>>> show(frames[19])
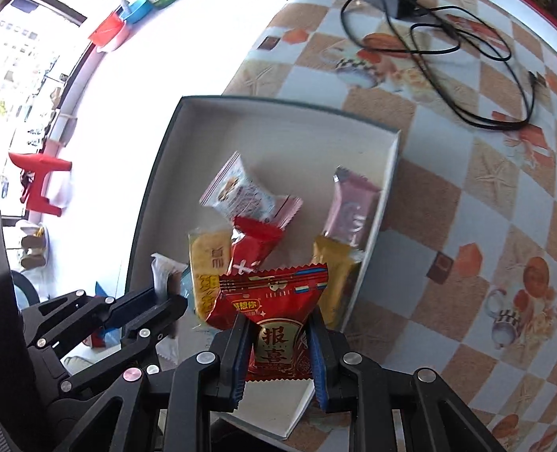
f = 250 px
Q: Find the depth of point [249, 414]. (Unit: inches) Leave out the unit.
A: 7
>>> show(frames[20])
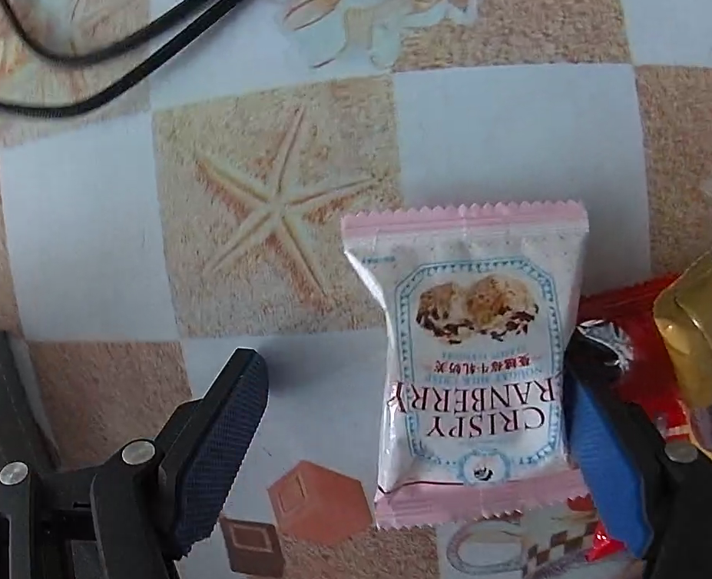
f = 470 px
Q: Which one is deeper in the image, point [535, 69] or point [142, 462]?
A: point [535, 69]
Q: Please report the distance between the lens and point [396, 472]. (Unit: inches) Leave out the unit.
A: 4
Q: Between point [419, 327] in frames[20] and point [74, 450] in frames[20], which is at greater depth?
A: point [74, 450] in frames[20]
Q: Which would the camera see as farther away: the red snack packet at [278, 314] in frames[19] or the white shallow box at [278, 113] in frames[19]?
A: white shallow box
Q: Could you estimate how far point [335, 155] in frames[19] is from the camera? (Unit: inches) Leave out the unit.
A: 8
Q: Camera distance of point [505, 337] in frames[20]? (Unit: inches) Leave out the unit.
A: 4
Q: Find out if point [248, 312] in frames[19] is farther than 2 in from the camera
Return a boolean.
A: True
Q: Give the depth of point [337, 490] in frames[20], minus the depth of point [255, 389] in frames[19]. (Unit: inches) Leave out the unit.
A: -3
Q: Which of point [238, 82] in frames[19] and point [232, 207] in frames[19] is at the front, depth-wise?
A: point [232, 207] in frames[19]
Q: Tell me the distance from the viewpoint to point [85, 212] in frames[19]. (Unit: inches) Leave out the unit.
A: 44
